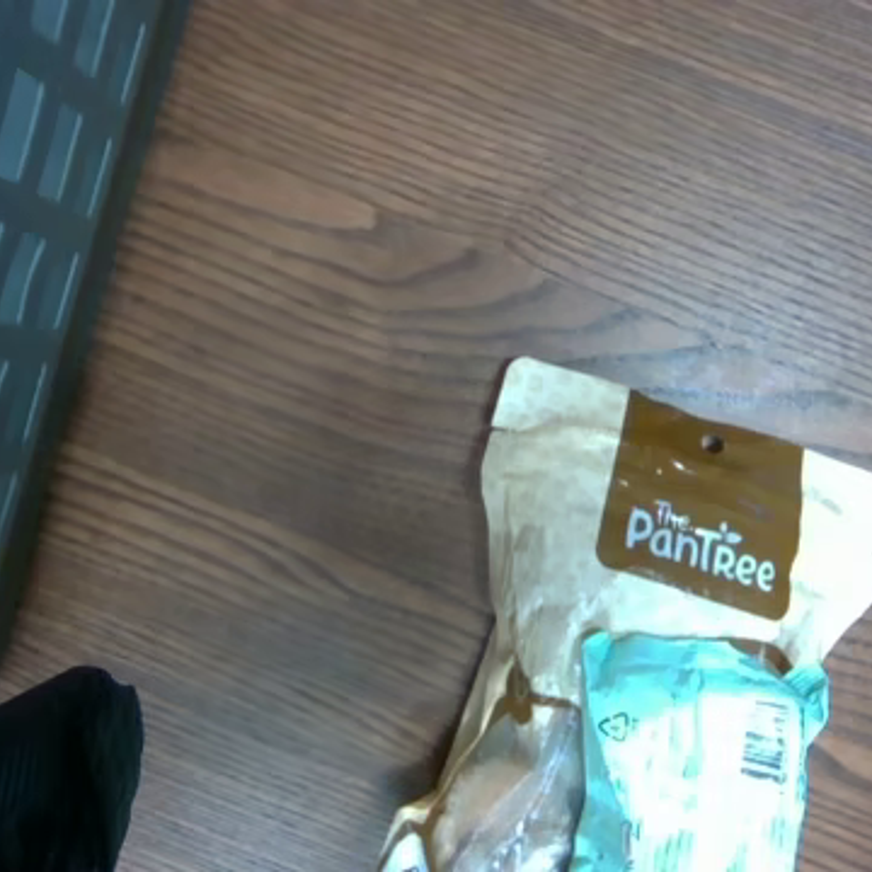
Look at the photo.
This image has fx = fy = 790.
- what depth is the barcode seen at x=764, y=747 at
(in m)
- The camera is 0.236 metres from the barcode seen at x=764, y=747.
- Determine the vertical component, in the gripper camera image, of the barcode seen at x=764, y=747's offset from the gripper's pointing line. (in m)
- Target offset 0.115 metres down.
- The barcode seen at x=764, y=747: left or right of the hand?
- My answer: right.
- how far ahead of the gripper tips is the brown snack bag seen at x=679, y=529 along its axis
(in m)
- That'd be 0.148 metres.
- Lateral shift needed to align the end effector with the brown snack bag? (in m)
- 0.057 metres right to line up with the brown snack bag.
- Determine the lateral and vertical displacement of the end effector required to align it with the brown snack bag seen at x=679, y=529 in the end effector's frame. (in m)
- To center the brown snack bag seen at x=679, y=529 on the tool axis, the gripper moves 0.057 metres right and 0.068 metres down.
